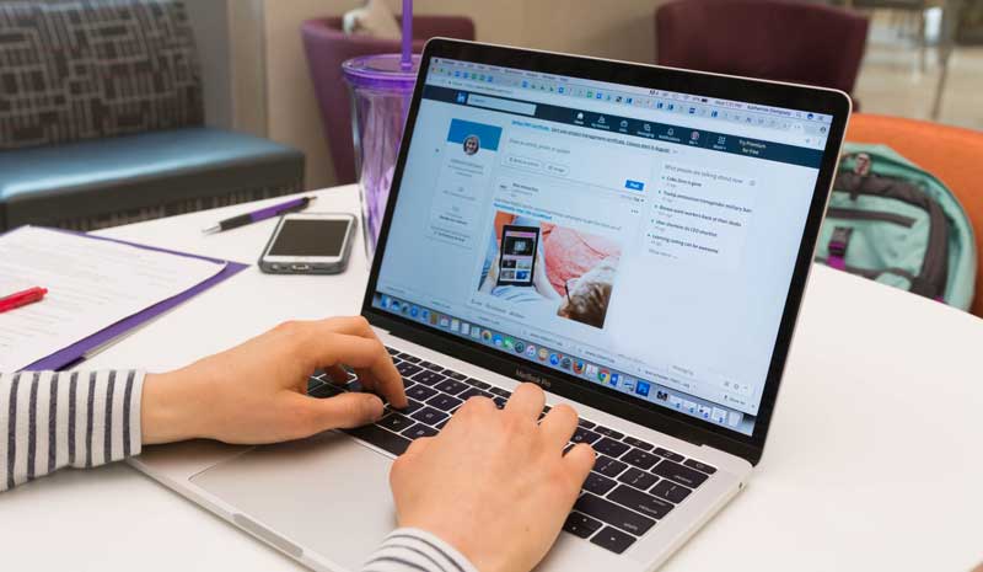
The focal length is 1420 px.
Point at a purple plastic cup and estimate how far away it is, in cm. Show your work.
Position in the image: (379, 128)
Endpoints: (369, 256), (381, 54)
Span in the image = √((381 − 369)² + (256 − 54)²) = 202 px
Physical span ≈ 16.9 cm
Depth = focal length × physical span ÷ span in the image = 1420 × 16.9 ÷ 202 = 118.8 cm
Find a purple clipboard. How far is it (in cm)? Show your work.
Position in the image: (137, 317)
Endpoints: (26, 369), (240, 263)
Span in the image = √((240 − 26)² + (369 − 263)²) = 239 px
Physical span ≈ 17.3 cm
Depth = focal length × physical span ÷ span in the image = 1420 × 17.3 ÷ 239 = 102.8 cm
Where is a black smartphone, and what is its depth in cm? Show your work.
Position in the image: (310, 244)
Endpoints: (259, 258), (354, 231)
Span in the image = √((354 − 259)² + (258 − 231)²) = 99 px
Physical span ≈ 8.4 cm
Depth = focal length × physical span ÷ span in the image = 1420 × 8.4 ÷ 99 = 120.5 cm
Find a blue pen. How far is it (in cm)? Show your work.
Position in the image: (261, 214)
Endpoints: (203, 231), (316, 198)
Span in the image = √((316 − 203)² + (231 − 198)²) = 118 px
Physical span ≈ 10.8 cm
Depth = focal length × physical span ÷ span in the image = 1420 × 10.8 ÷ 118 = 130.0 cm
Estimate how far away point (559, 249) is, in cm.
97.2
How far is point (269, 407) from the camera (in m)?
0.897
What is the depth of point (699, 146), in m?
0.937
